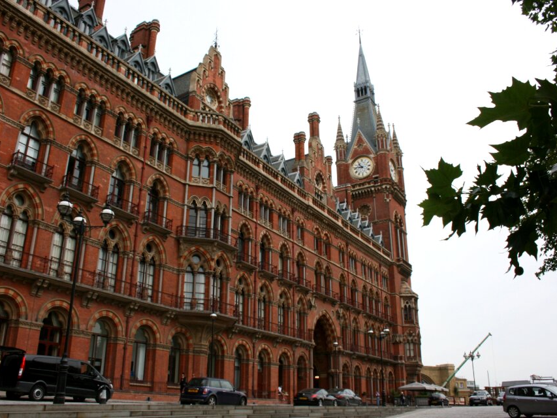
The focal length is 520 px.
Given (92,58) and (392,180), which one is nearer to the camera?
(92,58)

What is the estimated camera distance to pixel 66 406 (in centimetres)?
1310

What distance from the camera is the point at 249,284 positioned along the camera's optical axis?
35780mm

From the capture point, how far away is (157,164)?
3021cm

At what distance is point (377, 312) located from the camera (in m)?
57.6

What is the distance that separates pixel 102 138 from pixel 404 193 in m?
50.9

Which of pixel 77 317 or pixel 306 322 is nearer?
pixel 77 317

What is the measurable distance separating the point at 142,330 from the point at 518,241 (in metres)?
26.2

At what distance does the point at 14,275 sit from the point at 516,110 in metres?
22.1

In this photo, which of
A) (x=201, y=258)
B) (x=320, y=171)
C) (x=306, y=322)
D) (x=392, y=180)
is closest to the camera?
(x=201, y=258)

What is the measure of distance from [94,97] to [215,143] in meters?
8.56

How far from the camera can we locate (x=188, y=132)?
3271 cm

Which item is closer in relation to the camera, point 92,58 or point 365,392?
point 92,58

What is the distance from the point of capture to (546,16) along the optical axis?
17.4 m

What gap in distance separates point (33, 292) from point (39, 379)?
207 inches

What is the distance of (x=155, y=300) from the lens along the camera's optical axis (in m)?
27.9

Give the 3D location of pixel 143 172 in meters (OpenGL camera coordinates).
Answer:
(-7.63, 2.08, -29.04)

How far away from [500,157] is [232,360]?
3050 cm

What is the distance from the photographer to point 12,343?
20699mm

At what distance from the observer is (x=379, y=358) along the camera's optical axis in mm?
54466

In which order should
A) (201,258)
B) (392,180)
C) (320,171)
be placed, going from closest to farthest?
(201,258), (320,171), (392,180)

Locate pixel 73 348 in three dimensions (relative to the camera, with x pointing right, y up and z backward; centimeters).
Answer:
(-915, -622, -2292)

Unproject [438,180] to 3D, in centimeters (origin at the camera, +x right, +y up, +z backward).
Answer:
(103, 18, -334)
